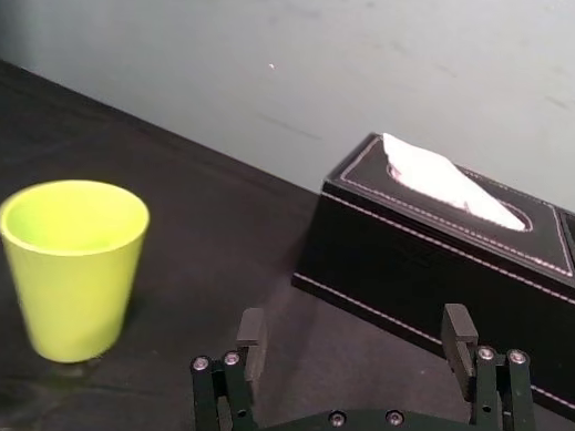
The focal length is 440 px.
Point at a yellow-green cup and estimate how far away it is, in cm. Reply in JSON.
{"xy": [72, 234], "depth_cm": 24.0}
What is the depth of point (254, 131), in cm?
76.6
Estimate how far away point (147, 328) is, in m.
0.264
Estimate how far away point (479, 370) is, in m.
0.148
